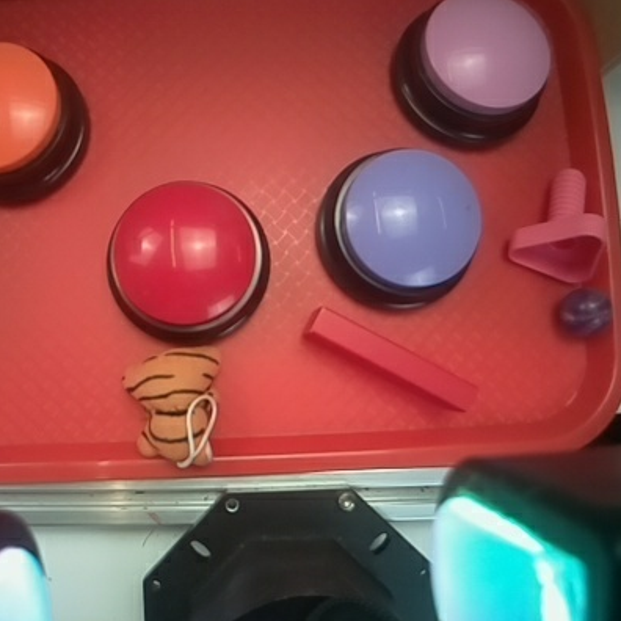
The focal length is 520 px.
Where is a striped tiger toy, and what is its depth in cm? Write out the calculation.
Position in the image: (176, 402)
Endpoints: (172, 350), (172, 463)
Apparent span = 463 - 350 = 113 px
True span: about 5.6 cm
Distance = focal length * true span / apparent span = 520 * 5.6 / 113 = 25.8 cm
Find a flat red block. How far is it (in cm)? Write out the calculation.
Position in the image: (389, 356)
Endpoints: (310, 319), (473, 401)
Apparent span = sqrt((473 - 310)^2 + (401 - 319)^2) = 182 px
True span: about 9.6 cm
Distance = focal length * true span / apparent span = 520 * 9.6 / 182 = 27.4 cm
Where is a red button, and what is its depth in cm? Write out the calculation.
Position in the image: (188, 257)
Endpoints: (108, 258), (262, 258)
Apparent span = 262 - 108 = 154 px
True span: about 7.7 cm
Distance = focal length * true span / apparent span = 520 * 7.7 / 154 = 26.0 cm
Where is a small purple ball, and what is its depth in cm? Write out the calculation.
Position in the image: (584, 309)
Endpoints: (557, 313), (612, 313)
Apparent span = 612 - 557 = 55 px
True span: about 2.9 cm
Distance = focal length * true span / apparent span = 520 * 2.9 / 55 = 27.4 cm
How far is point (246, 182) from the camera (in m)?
0.292
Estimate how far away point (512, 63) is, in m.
0.260
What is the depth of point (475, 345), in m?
0.292
